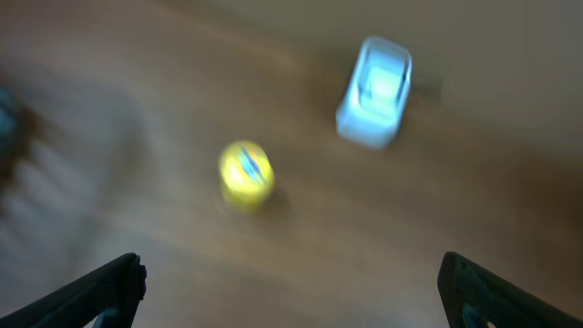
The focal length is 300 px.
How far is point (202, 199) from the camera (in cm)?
42.2
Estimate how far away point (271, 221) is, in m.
0.434
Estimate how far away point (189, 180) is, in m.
0.427
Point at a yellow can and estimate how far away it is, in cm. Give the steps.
Pixel: (246, 169)
Edges: (222, 179), (273, 172)
Apparent size = sqrt((273 - 222)^2 + (179 - 172)^2) = 51 px
True size: about 6.2 cm
Depth = focal length * true size / apparent size = 300 * 6.2 / 51 = 36.5 cm
